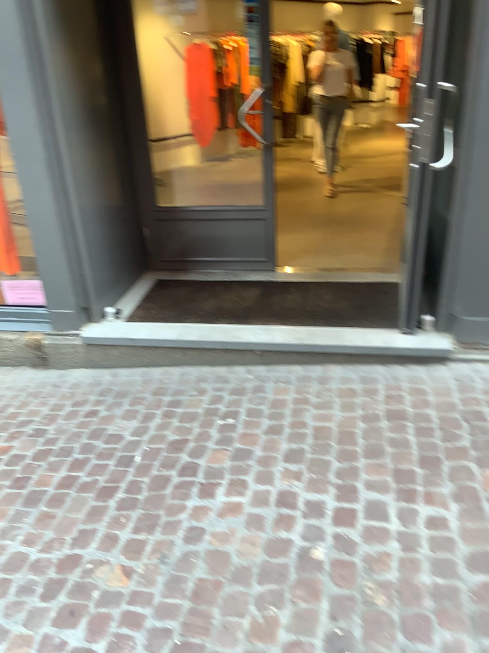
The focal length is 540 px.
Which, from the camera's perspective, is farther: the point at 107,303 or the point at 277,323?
the point at 107,303

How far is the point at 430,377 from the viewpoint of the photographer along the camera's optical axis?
2.70 metres

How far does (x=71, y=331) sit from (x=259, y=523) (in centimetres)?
175

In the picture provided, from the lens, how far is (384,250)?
4.09m

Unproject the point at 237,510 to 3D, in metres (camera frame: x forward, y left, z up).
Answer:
(2.06, 0.03, -0.73)

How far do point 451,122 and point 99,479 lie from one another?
227cm

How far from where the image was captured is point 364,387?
2.69 meters

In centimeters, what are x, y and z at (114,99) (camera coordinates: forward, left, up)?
(353, 84, 144)

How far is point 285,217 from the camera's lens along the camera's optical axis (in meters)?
4.95

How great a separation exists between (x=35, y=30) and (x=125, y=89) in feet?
3.24

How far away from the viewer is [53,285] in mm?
3105

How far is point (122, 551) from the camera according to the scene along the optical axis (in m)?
1.95

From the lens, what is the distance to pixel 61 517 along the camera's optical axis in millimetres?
2143

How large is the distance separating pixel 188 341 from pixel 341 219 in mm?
2368

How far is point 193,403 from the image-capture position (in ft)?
9.05

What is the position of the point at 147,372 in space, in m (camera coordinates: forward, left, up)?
(3.06, 0.54, -0.30)

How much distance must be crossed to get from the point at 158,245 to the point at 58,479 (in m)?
2.04

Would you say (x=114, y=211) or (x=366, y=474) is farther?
(x=114, y=211)

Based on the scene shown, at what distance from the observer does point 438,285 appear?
2.76 meters

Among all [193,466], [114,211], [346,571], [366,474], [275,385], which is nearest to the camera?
[346,571]

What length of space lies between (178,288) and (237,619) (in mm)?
2323

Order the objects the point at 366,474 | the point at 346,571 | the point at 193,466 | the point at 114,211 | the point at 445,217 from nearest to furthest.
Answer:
the point at 346,571 → the point at 366,474 → the point at 193,466 → the point at 445,217 → the point at 114,211
